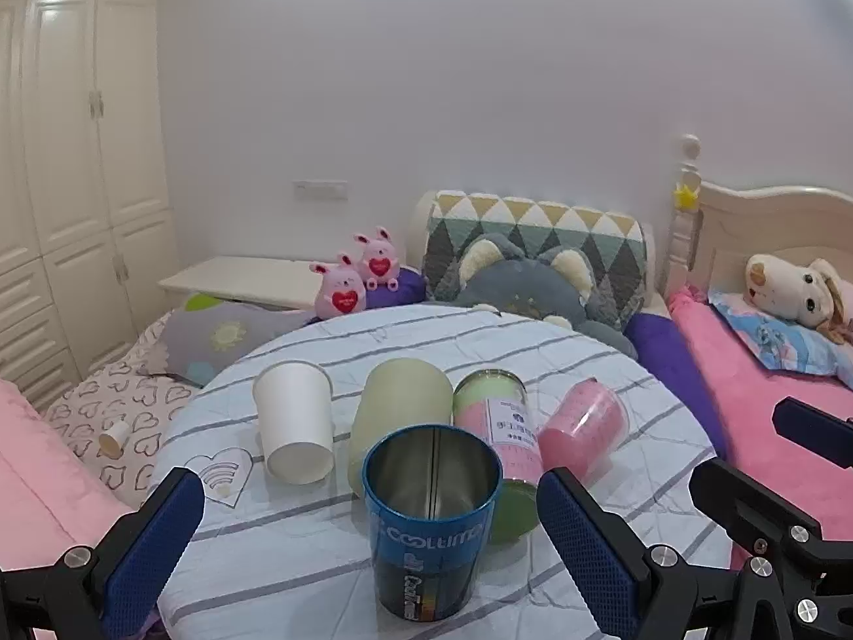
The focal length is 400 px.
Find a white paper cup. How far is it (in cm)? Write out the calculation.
Pixel: (290, 392)
Edge pixels: (259, 423), (332, 421)
Size in the image = sqrt((332 - 259)^2 + (423 - 421)^2) = 73 px
Physical size ≈ 5.8 cm
Distance = focal length * physical size / size in the image = 400 * 5.8 / 73 = 31.8 cm
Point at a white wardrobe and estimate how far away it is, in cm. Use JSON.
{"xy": [57, 238], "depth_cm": 134.5}
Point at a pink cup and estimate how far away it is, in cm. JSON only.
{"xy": [589, 424], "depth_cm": 27.6}
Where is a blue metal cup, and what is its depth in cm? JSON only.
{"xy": [429, 480], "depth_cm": 21.9}
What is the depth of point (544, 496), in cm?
10.4
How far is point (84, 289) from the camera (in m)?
1.532
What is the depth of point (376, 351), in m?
0.495
